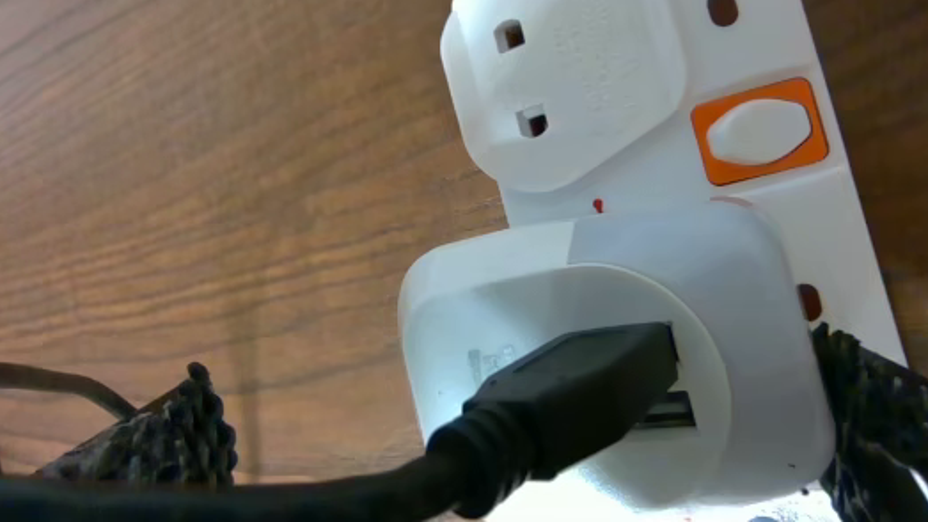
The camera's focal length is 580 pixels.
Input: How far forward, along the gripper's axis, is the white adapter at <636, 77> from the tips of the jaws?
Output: 0.035 m
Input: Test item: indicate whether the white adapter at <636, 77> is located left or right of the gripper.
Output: right
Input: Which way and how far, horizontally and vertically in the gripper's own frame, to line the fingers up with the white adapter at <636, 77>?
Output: right: 0.027 m / up: 0.047 m
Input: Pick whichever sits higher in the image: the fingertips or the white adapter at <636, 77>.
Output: the white adapter at <636, 77>
